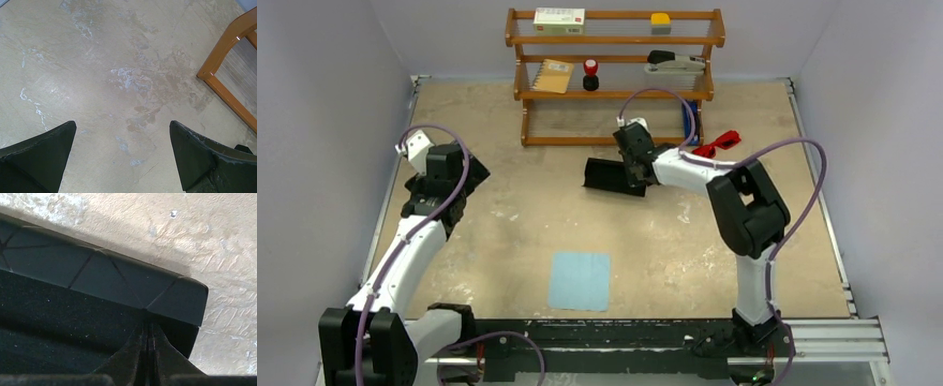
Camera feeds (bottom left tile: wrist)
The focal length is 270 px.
Is distance camera to the patterned wall at (62,268) smaller than 0.2 metres?
=> Yes.
depth of the point at (169,305)
=> The point at (169,305) sits about 0.14 metres away.
I want to know how far the point at (77,359) is from the patterned wall at (62,268).
=> Around 0.05 metres.
Say whether the point at (73,209) is located less than 0.2 metres from the camera that shot this.
=> Yes.
What is the distance between the camera and the point at (45,360)?
=> 0.15 metres.
Depth reading at the point at (77,359)?
=> 0.15 metres.
the depth at the point at (173,281)?
=> 0.14 metres from the camera.
